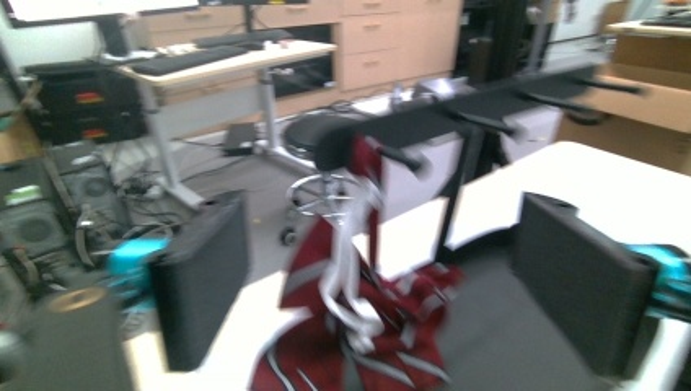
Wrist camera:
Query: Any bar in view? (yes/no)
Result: Yes.
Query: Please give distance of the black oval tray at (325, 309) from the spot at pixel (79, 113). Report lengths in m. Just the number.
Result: Not visible.
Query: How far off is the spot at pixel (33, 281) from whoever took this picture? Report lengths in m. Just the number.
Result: 1.04
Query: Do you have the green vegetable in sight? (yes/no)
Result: No.
